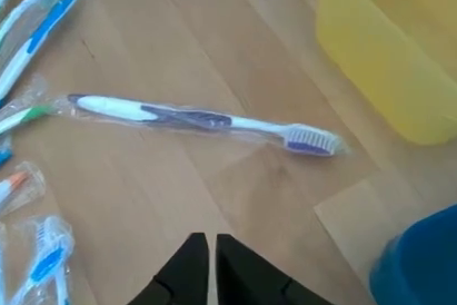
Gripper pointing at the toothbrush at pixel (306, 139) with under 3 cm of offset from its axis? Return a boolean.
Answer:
False
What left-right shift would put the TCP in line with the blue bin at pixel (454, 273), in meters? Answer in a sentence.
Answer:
The left/right displacement of the blue bin at pixel (454, 273) relative to the tool tip is 0.134 m to the right.
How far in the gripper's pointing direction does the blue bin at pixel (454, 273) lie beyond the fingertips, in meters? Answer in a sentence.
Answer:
Only counting the approach direction, the blue bin at pixel (454, 273) is forward of the fingertip plane by 0.066 m.
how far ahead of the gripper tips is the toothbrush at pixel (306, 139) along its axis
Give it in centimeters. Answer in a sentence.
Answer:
The along-axis distance from the fingertips to the toothbrush at pixel (306, 139) works out to 11.2 cm.
